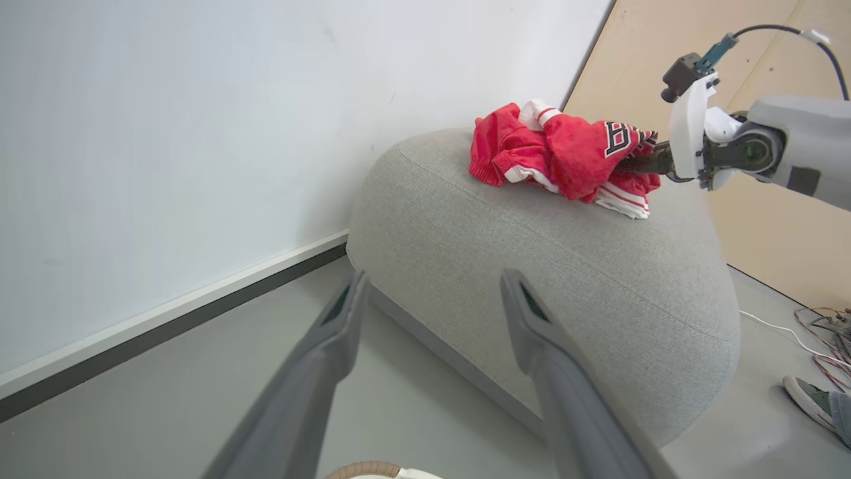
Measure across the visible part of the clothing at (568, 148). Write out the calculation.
Actual size ≈ 9.4 cm
Edge pixels: (559, 193), (576, 116)
Size in pixels = √((576 - 559)² + (193 - 116)²) = 79 px
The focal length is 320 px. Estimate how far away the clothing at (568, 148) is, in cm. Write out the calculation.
Distance = focal length · actual size / size in pixels = 320 · 9.4 / 79 = 38.1 cm
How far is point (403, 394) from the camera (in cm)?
53.2
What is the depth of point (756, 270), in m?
1.307
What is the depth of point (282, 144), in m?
0.473
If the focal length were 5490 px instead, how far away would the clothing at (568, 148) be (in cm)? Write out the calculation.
Distance = focal length · actual size / size in pixels = 5490 · 9.4 / 79 = 653.2 cm
